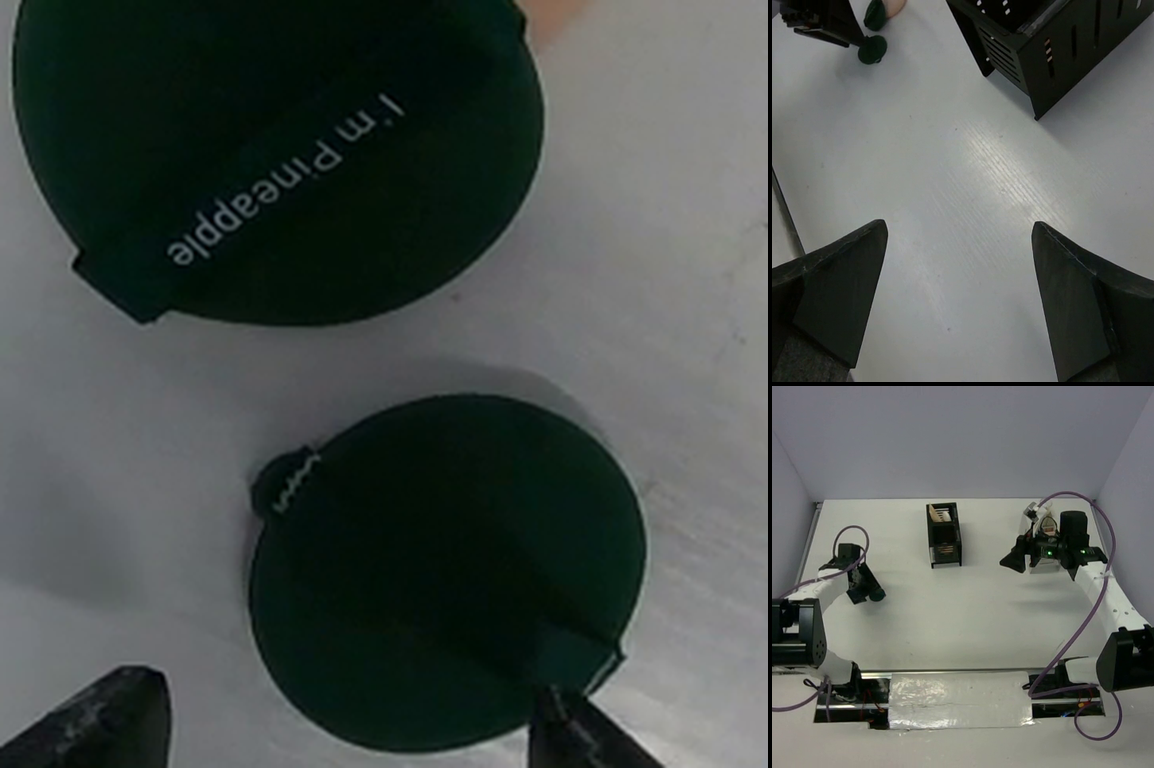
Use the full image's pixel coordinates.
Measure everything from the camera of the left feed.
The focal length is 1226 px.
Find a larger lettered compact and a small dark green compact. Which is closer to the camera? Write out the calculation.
Larger lettered compact: pixel (272, 92), depth ≈ 11.3 cm
Small dark green compact: pixel (452, 570), depth ≈ 15.9 cm
Comparison: 11.3 < 15.9
Closer: larger lettered compact
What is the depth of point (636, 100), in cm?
13.9
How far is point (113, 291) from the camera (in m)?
0.13
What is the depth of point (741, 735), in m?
0.19
